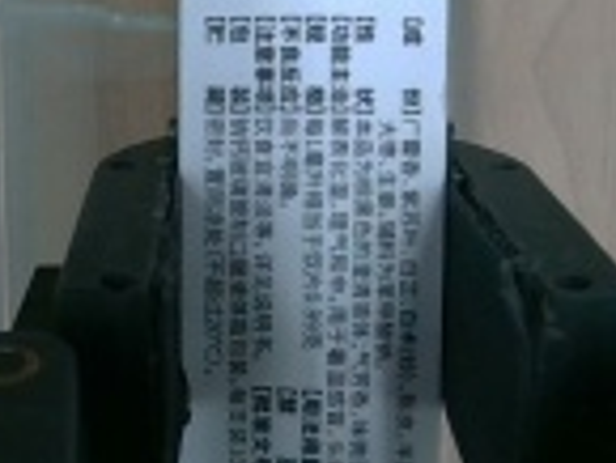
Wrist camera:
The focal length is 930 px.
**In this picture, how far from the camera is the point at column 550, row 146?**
roughly 201 millimetres

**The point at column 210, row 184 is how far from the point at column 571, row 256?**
roughly 35 millimetres

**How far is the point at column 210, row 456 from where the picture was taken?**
roughly 95 millimetres

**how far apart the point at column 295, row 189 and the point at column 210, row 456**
roughly 28 millimetres

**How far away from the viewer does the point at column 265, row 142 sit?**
roughly 92 millimetres

